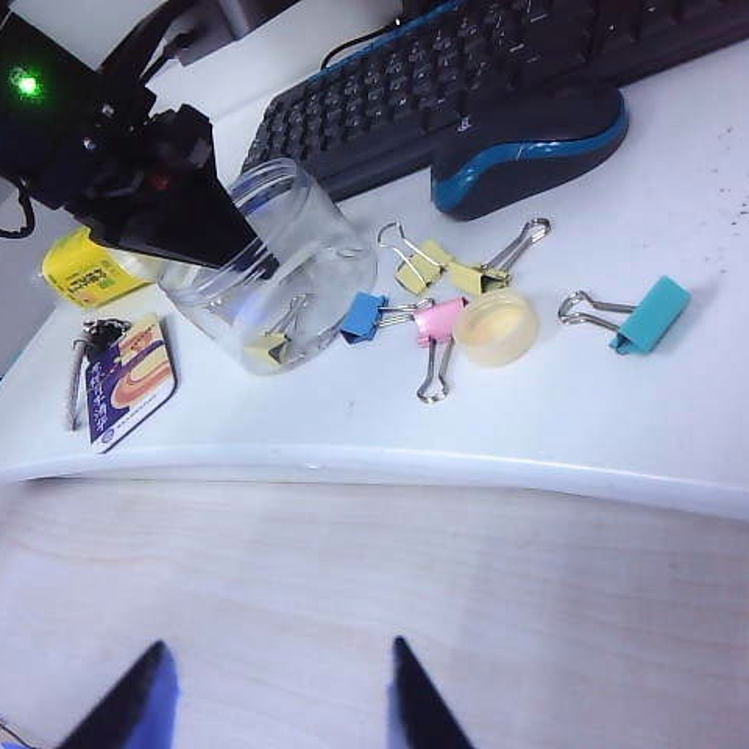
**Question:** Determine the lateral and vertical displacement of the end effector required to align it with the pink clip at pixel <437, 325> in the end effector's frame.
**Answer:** right 42mm and down 63mm

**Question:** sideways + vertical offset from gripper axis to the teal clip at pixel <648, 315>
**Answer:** right 104mm and down 26mm

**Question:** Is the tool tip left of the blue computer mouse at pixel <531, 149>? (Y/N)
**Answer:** Y

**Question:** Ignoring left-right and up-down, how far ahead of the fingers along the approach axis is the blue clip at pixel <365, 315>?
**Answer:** 250mm

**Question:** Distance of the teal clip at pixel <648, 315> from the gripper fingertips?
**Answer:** 185mm

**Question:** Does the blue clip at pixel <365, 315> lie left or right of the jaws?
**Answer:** right

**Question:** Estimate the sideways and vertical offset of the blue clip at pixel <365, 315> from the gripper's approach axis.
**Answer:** right 10mm and down 77mm

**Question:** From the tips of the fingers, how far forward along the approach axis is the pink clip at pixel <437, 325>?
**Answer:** 214mm

